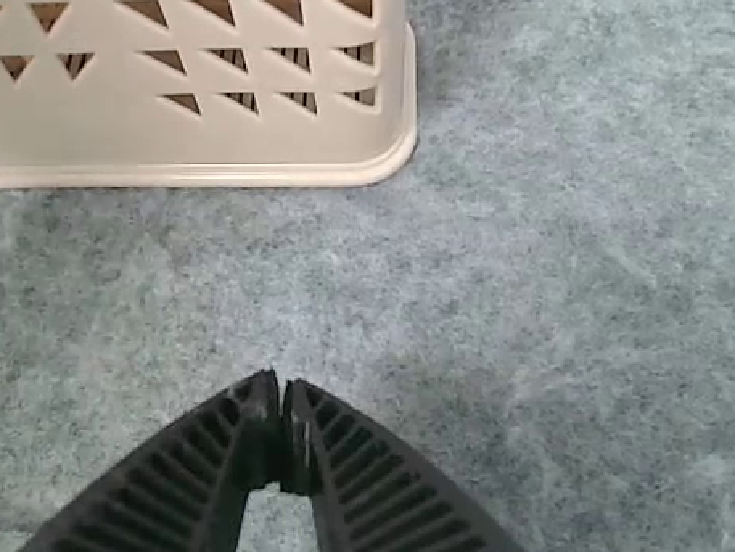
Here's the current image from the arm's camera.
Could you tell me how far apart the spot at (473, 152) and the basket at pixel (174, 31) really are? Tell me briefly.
About 0.091 meters.
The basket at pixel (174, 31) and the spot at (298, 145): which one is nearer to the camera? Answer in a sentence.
The basket at pixel (174, 31) is nearer the lens.
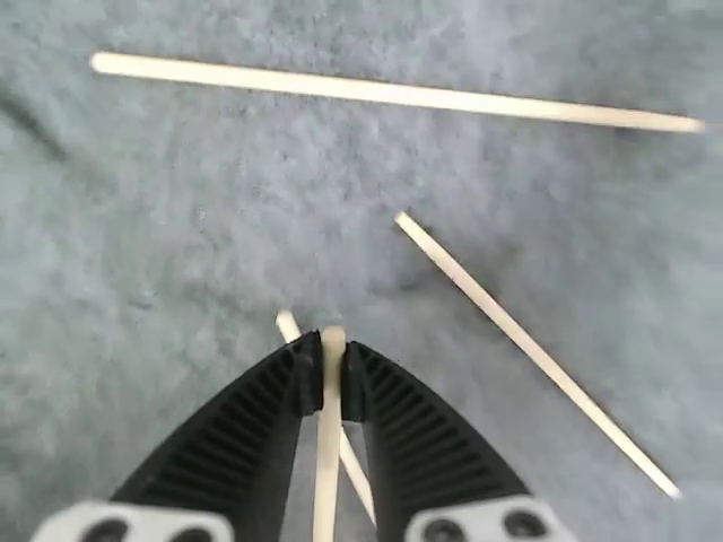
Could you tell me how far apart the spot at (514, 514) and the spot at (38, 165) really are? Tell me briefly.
About 0.157 meters.
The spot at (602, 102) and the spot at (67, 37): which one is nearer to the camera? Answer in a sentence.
The spot at (67, 37) is nearer the lens.
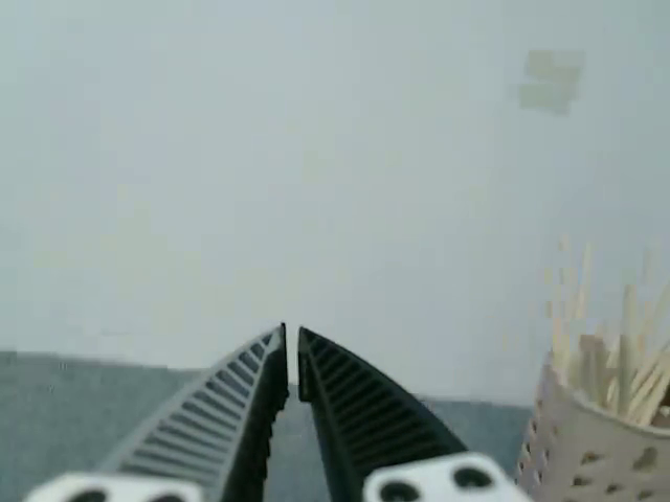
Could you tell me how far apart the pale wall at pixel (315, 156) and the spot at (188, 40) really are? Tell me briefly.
About 0.151 meters.
